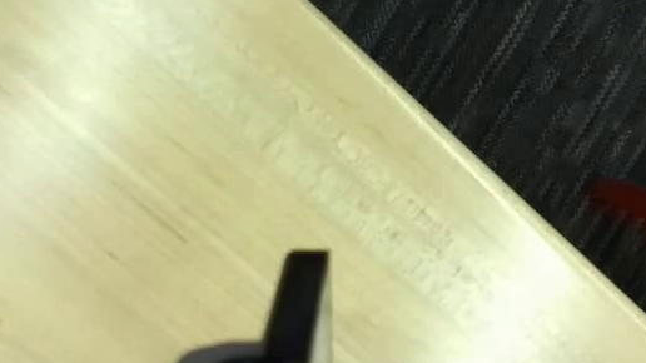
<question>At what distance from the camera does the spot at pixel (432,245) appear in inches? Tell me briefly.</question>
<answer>Roughly 13.9 inches from the viewpoint.</answer>
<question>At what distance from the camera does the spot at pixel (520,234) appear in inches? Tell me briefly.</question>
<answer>Roughly 14.0 inches from the viewpoint.</answer>
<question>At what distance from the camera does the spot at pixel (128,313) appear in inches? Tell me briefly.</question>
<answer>Roughly 13.7 inches from the viewpoint.</answer>
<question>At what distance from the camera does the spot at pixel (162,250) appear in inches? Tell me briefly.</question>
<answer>Roughly 13.6 inches from the viewpoint.</answer>
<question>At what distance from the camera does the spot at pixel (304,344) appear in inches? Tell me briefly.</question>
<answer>Roughly 4.9 inches from the viewpoint.</answer>
